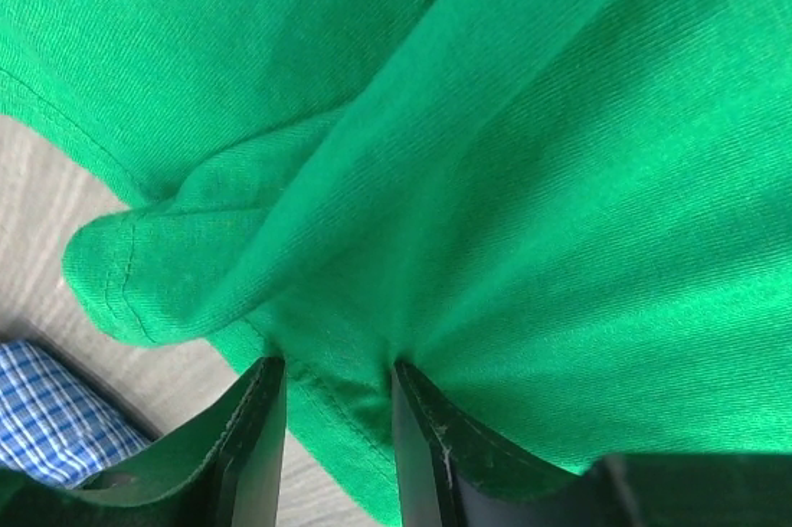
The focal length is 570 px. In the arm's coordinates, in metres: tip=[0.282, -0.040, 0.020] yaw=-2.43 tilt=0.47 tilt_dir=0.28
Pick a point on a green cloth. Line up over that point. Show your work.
Green cloth: at (516, 173)
Spot straight below the gripper: (350, 351)
Gap right in the picture ≈ 0.033 m
Gap up in the picture ≈ 0.058 m
Picture right, in the arm's axes = (cos(yaw), sin(yaw)) = (cos(-2.43), sin(-2.43)) = (-0.757, -0.653)
Picture up, in the arm's axes = (-sin(yaw), cos(yaw)) = (0.653, -0.757)
Move = gap right * picture right + gap up * picture up = 0.033 * (-0.757, -0.653) + 0.058 * (0.653, -0.757) = (0.013, -0.065) m
Goal = tip + move = (0.282, -0.040) + (0.013, -0.065) = (0.295, -0.105) m
Distance to move = sqrt(0.013^2 + (-0.065)^2) = 0.066 m
Lined up to begin with (within 0.02 m)? 0.066 >= 0.02, so no
